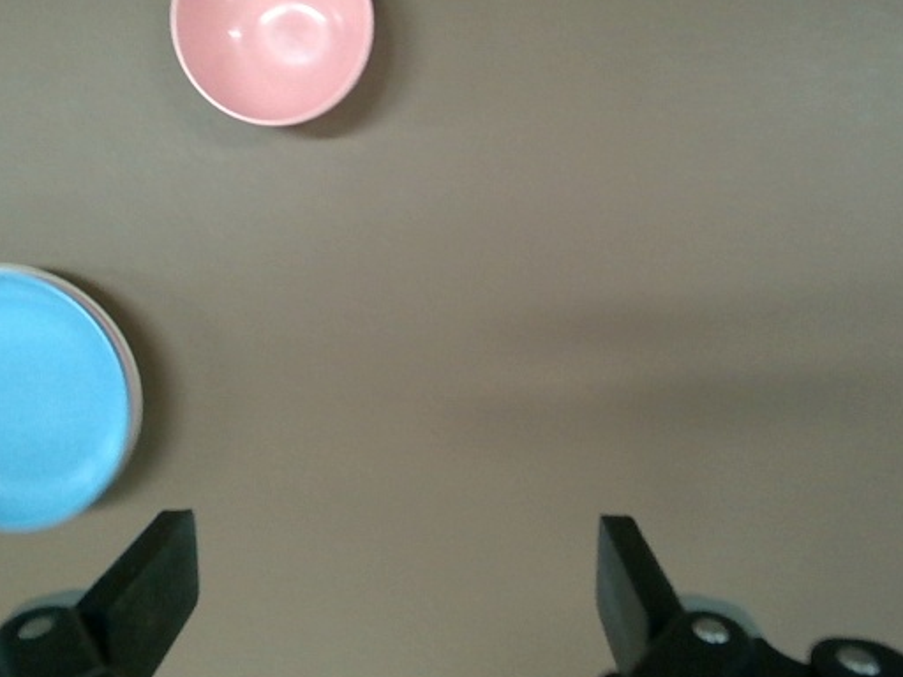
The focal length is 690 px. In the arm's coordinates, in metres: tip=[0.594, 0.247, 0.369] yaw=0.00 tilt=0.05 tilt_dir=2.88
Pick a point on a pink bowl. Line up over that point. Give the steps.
Pink bowl: pixel (270, 6)
Where the gripper would land: (452, 310)
Gap right in the picture ~ -0.128 m
Gap up in the picture ~ 0.227 m
Picture right, in the arm's axes = (cos(yaw), sin(yaw)) = (cos(0.00), sin(0.00)) = (1.000, 0.000)
Picture up, in the arm's axes = (-sin(yaw), cos(yaw)) = (0.000, 1.000)
Move = gap right * picture right + gap up * picture up = -0.128 * (1.000, 0.000) + 0.227 * (0.000, 1.000) = (-0.128, 0.227) m
New position = tip + move = (0.594, 0.247) + (-0.128, 0.227) = (0.466, 0.474) m
Length of the move = sqrt((-0.128)**2 + 0.227**2) = 0.261 m
Lined up already (within 0.02 m)? 0.261 >= 0.02, so no
